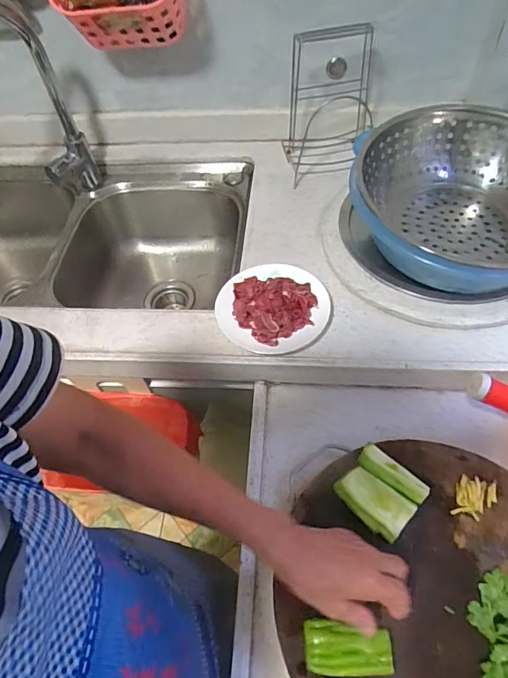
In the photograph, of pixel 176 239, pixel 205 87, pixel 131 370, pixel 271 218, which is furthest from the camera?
pixel 176 239

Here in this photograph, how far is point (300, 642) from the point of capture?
422mm

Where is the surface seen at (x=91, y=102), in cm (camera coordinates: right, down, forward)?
(-33.6, -48.8, 91.2)

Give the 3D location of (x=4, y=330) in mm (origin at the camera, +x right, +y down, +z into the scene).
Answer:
(-144, -5, 255)

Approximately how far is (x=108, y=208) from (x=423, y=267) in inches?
26.76

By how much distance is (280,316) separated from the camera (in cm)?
61.7

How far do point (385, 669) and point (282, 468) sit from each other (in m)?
0.230

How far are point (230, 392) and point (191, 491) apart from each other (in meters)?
0.335

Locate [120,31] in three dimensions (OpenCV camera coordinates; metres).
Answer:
(-0.214, -0.493, 0.707)

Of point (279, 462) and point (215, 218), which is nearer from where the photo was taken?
point (279, 462)

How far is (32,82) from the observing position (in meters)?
0.847

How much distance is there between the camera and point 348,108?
0.838 m

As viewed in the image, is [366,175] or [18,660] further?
[366,175]

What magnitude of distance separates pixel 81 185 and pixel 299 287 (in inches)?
22.39

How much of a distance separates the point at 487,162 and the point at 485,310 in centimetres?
24.5

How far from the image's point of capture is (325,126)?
2.863ft

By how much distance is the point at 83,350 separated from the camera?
638 mm

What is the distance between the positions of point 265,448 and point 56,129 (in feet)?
2.552

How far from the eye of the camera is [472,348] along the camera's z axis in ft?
1.946

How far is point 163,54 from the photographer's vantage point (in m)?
0.827

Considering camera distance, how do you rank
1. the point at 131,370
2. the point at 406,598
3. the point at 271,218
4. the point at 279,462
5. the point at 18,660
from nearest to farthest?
the point at 18,660
the point at 406,598
the point at 279,462
the point at 131,370
the point at 271,218

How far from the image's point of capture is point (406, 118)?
67.6 centimetres

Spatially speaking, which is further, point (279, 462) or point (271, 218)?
point (271, 218)
